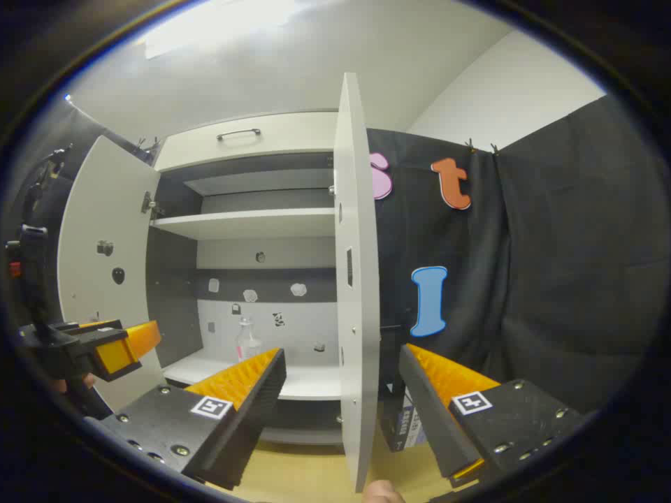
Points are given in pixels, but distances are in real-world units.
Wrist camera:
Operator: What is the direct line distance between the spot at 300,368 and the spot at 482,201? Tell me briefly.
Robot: It's about 40.4 inches.
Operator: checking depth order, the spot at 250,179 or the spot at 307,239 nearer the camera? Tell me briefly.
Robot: Looks like the spot at 250,179.
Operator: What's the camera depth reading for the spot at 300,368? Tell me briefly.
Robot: It's about 23.4 inches away.
